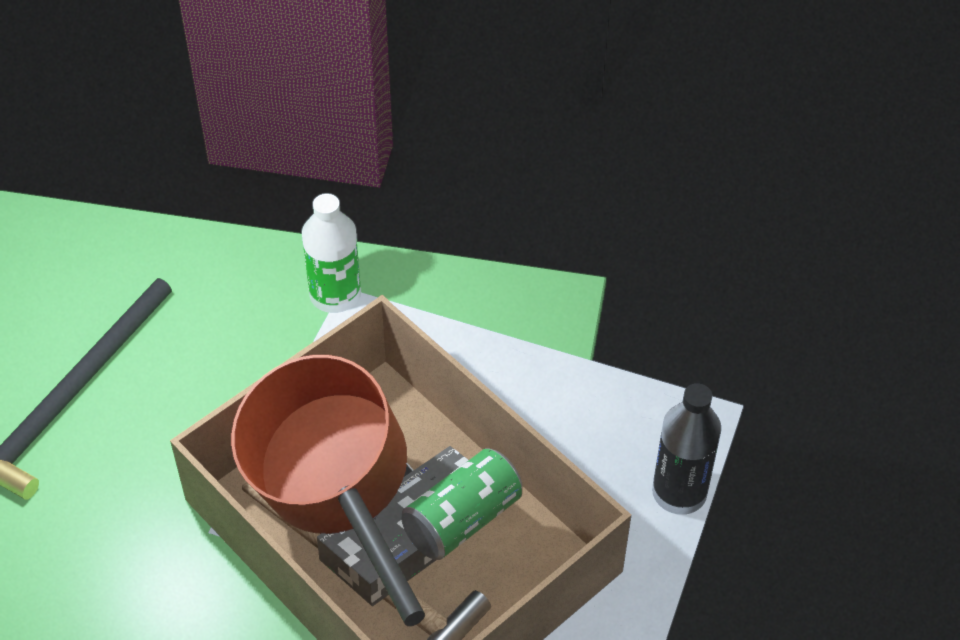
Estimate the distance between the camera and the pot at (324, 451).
Seen from the camera, the pot at (324, 451) lies at a depth of 1.77 meters.
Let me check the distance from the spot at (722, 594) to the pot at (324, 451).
Going straight from the spot at (722, 594) to the pot at (324, 451) covers 1.18 meters.
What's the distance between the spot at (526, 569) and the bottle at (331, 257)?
Taking depth into account, the spot at (526, 569) and the bottle at (331, 257) are 0.44 meters apart.
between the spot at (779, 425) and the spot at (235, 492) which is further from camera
Given the spot at (779, 425) and the spot at (235, 492), the farther one from the lens is the spot at (779, 425).
